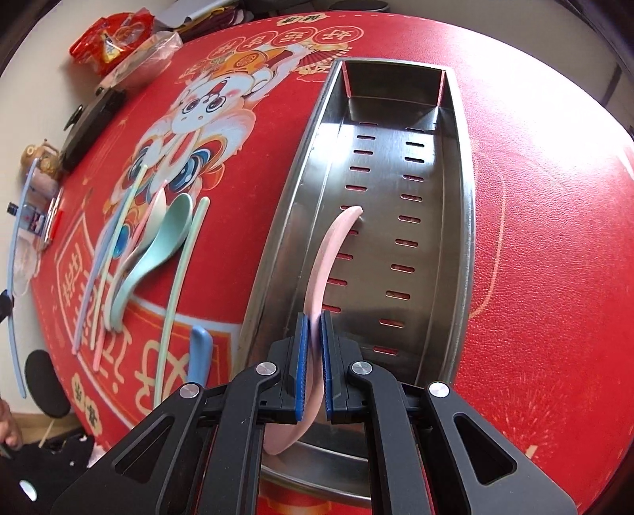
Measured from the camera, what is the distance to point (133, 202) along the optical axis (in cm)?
21.8

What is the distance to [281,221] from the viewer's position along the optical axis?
116mm

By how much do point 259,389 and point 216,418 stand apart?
0.02m

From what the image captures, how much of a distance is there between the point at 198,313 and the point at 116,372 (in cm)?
13.4

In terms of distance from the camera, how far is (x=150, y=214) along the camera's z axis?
178mm

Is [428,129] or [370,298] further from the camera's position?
[428,129]

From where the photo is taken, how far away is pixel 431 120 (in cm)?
15.8

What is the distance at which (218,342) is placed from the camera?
0.494ft

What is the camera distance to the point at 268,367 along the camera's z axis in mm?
77

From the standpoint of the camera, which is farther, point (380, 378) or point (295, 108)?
point (295, 108)

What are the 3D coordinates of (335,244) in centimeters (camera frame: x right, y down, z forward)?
(1.2, -1.0, 12.8)

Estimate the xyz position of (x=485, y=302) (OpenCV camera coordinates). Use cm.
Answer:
(10.3, 2.4, 11.8)

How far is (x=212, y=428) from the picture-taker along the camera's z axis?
6.1 centimetres

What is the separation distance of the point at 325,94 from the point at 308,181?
68 mm

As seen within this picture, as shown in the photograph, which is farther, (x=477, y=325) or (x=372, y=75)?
(x=372, y=75)

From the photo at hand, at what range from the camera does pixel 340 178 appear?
0.523 ft

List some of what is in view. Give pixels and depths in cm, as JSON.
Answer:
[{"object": "pale pink plastic spoon", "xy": [331, 254], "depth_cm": 12.6}, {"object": "long perforated stainless-steel tray", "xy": [464, 246], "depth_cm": 9.4}]

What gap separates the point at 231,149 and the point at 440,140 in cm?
17.6
